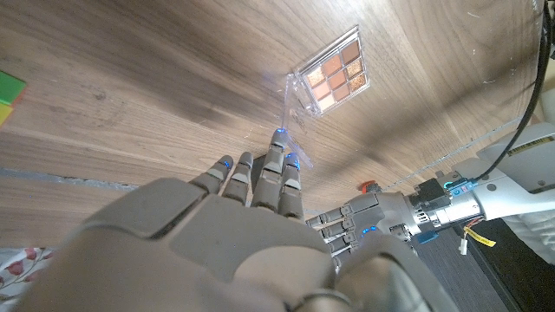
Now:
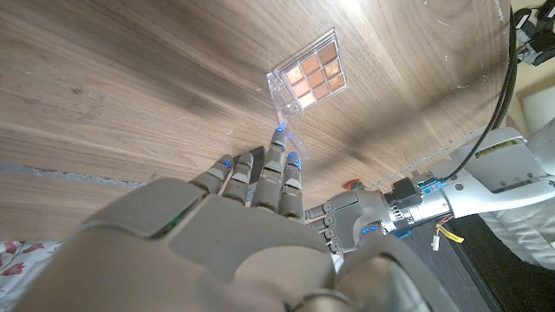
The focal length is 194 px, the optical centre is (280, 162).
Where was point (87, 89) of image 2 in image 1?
[109, 95]
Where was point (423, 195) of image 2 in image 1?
[452, 196]
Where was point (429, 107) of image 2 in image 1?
[452, 104]
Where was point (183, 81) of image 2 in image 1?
[204, 85]
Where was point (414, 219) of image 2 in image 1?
[441, 222]
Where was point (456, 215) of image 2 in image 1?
[488, 217]
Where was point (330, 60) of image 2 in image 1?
[353, 59]
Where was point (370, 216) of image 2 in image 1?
[392, 219]
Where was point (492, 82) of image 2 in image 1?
[520, 76]
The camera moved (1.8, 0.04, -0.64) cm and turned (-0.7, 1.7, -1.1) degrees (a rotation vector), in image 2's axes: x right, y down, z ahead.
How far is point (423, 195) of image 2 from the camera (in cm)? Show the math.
In image 1: (452, 196)
Lens distortion: small
With the camera's turn undone = (452, 196) rotated by (0.7, -1.7, 1.1) degrees = (441, 196)
Disparity in x = 441 − 423 = 18 px
Pixels from centre = 441 − 280 = 161 px
Depth = (focal length × move right − pixels from centre × move ahead) / disparity = (194 × 1.8 − 161 × (-0.64)) / 18 = (349.2 − (-103.04)) / 18 = 452.24 / 18 = 25.1 cm
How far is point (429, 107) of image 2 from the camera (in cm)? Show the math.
In image 1: (452, 104)
Lens distortion: small
With the camera's turn undone = (452, 104) rotated by (0.7, -1.7, 1.1) degrees = (444, 106)
Disparity in x = 444 − 429 = 15 px
Pixels from centre = 444 − 280 = 164 px
Depth = (focal length × move right − pixels from centre × move ahead) / disparity = (194 × 1.8 − 164 × (-0.64)) / 15 = (349.2 − (-104.96)) / 15 = 454.16 / 15 = 30.3 cm
